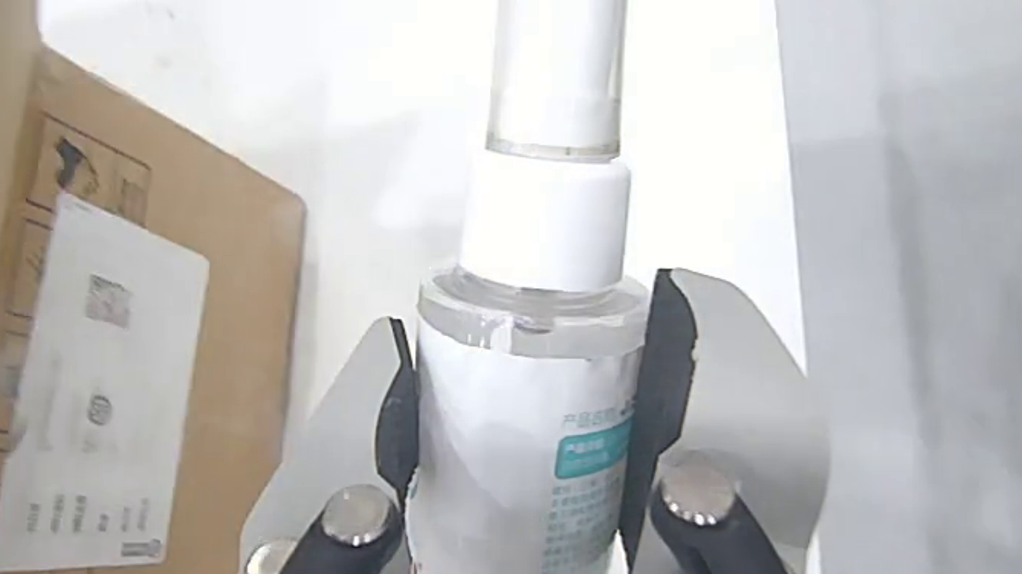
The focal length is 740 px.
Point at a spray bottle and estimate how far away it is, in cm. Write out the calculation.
Position in the image: (533, 328)
Edge pixels: (418, 349), (634, 380)
Size in pixels = sqrt((634 - 418)^2 + (380 - 349)^2) = 218 px
Physical size ≈ 3.4 cm
Distance from the camera = focal length * physical size / size in pixels = 740 * 3.4 / 218 = 11.5 cm
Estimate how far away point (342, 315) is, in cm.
37.3
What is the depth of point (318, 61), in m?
0.406
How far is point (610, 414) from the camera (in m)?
0.113
